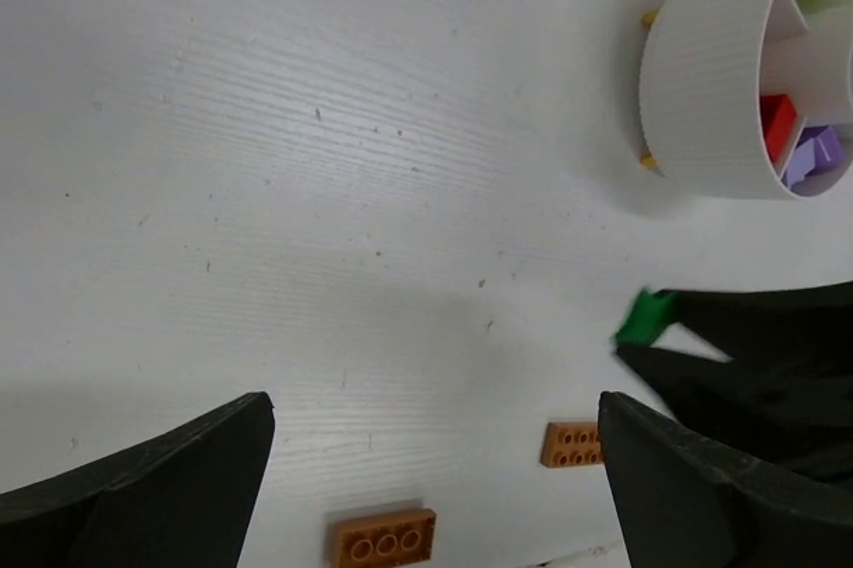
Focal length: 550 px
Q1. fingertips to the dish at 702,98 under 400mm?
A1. yep

